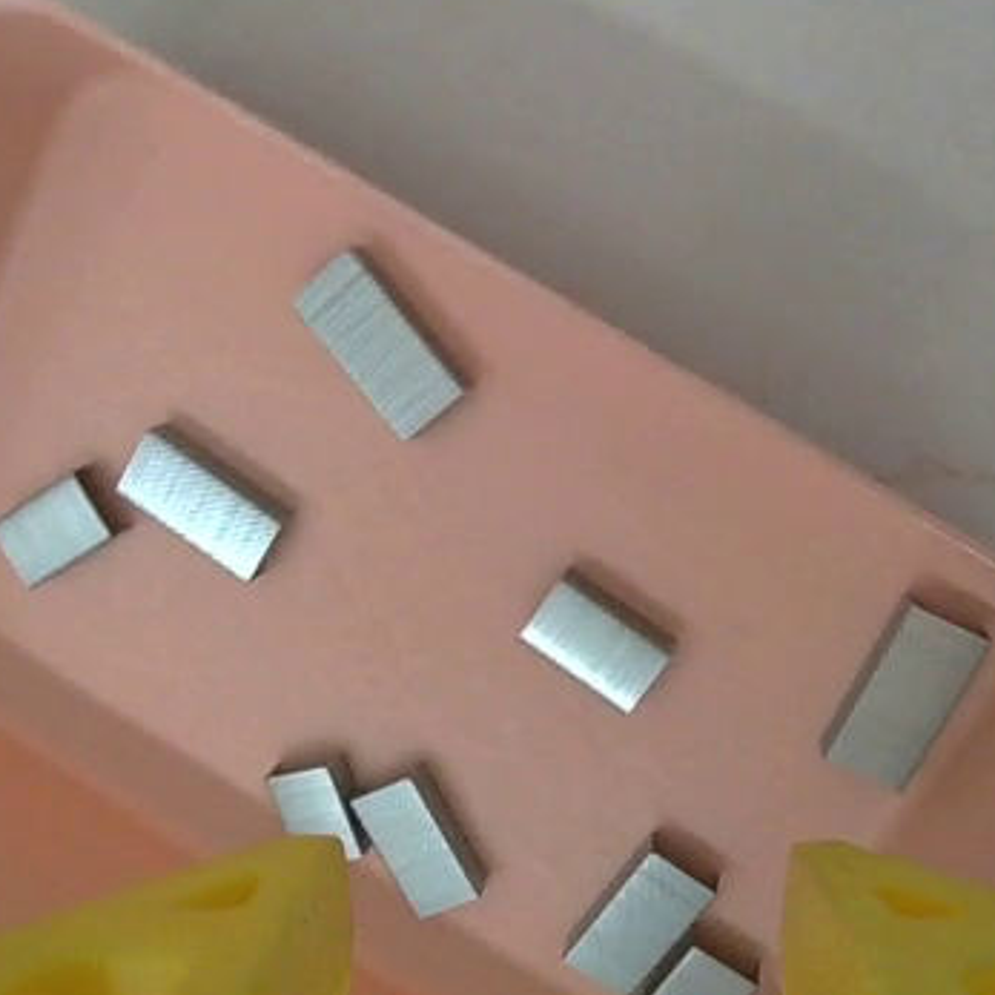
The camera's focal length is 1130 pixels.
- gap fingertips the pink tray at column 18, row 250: 14.0cm
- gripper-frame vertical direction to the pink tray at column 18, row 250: up
